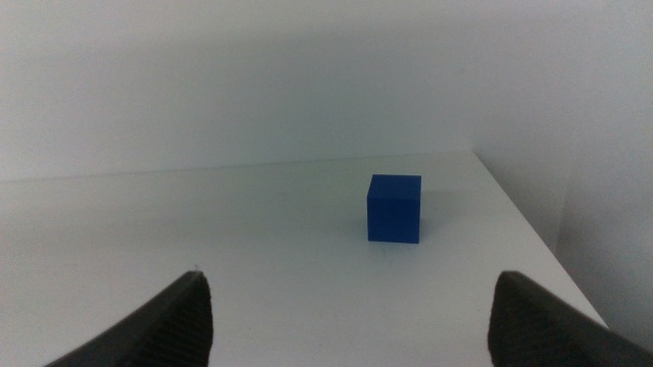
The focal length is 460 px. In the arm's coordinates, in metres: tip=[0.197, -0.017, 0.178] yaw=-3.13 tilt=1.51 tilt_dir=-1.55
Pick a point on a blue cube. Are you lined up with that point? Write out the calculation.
Blue cube: at (395, 208)
Spot straight below the gripper: below the image
Gap right in the image ≈ 0.050 m
Gap up in the image ≈ 0.300 m
Image right, in the arm's axes = (cos(yaw), sin(yaw)) = (cos(-3.13), sin(-3.13)) = (-1.000, -0.012)
Image up, in the arm's axes = (-sin(yaw), cos(yaw)) = (0.012, -1.000)
Move = gap right × image right + gap up × image up = 0.050 × (-1.000, -0.012) + 0.300 × (0.012, -1.000) = (-0.046, -0.301) m
New position = tip + move = (0.197, -0.017) + (-0.046, -0.301) = (0.151, -0.318) m
Distance to move = √((-0.046)² + (-0.301)²) = 0.304 m
Lined up (within 0.02 m)? 0.304 ≥ 0.02, so no
